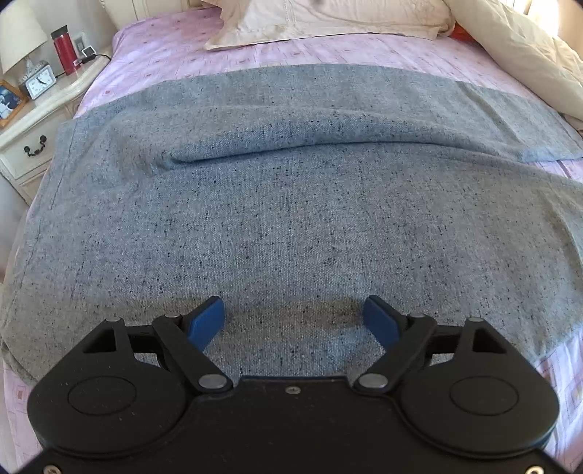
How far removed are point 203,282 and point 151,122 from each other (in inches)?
6.85

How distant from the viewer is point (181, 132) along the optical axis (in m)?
0.199

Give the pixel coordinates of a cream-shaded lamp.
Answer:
[20,35]

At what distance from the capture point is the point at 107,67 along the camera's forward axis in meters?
0.428

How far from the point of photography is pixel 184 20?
0.570 m

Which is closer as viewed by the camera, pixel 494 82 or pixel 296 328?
pixel 296 328

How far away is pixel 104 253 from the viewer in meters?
0.154

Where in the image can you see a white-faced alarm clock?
(39, 83)

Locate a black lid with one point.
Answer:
[59,32]

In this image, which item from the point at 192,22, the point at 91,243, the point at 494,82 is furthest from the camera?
the point at 192,22

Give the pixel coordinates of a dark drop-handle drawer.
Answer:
(38, 128)

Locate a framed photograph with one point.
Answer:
[9, 102]

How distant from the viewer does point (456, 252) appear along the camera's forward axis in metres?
0.156

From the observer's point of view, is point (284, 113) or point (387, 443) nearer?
point (387, 443)

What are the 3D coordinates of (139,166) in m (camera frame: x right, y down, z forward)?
(-0.124, -0.057, 0.187)

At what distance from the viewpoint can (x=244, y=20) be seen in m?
0.374

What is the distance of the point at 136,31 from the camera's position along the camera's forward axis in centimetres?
53.3

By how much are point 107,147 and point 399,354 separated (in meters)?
0.281

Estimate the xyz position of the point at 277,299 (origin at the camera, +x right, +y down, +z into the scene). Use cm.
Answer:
(-0.9, 3.2, 14.3)

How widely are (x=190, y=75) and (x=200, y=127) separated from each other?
0.198m

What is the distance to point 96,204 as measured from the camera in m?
0.176

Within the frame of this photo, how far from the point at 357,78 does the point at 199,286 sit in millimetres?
282
